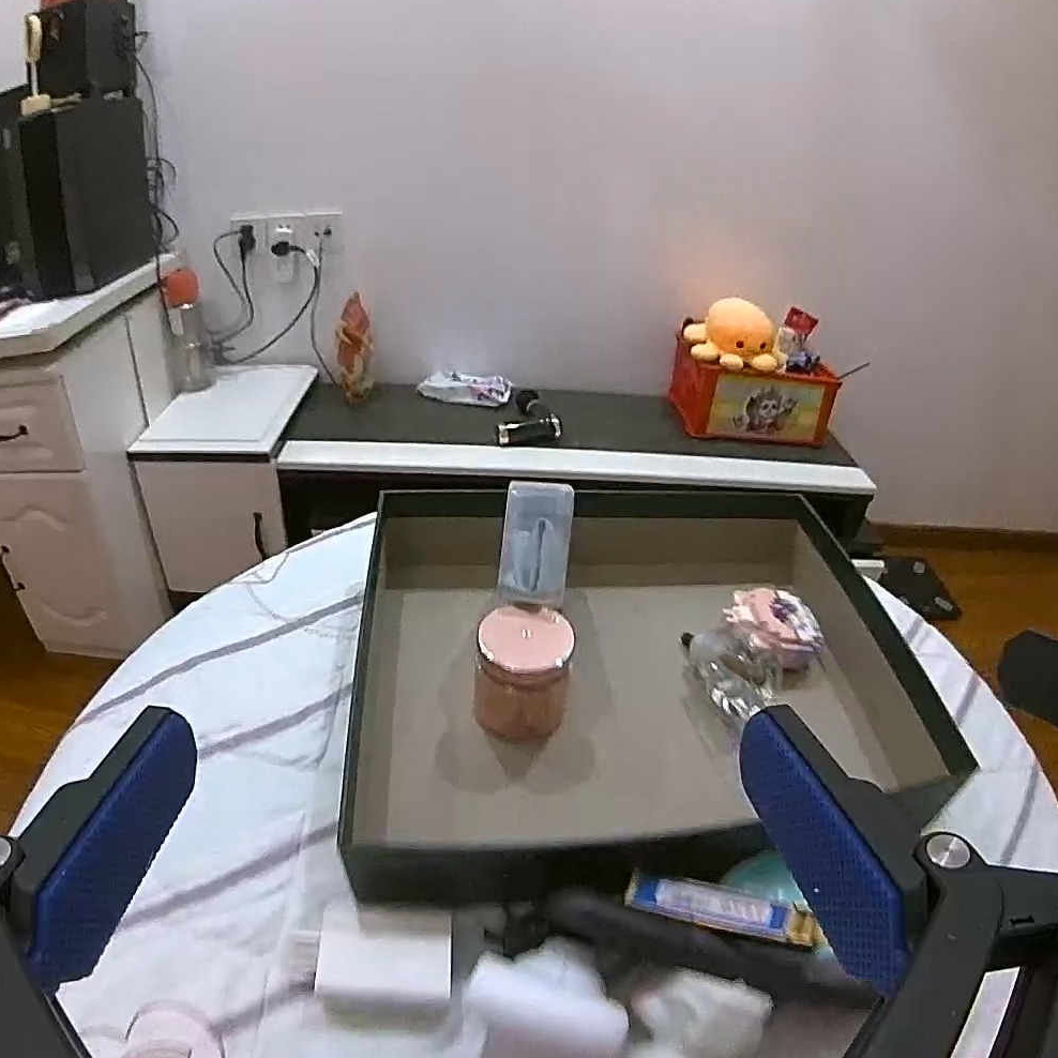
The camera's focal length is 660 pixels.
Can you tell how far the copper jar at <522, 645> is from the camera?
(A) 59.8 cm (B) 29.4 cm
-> (B) 29.4 cm
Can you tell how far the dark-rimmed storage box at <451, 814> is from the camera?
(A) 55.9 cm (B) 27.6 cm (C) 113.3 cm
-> (B) 27.6 cm
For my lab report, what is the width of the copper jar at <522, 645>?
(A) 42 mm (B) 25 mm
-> (A) 42 mm
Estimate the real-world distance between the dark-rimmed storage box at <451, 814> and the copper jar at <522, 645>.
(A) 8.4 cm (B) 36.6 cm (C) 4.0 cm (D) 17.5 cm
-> (A) 8.4 cm
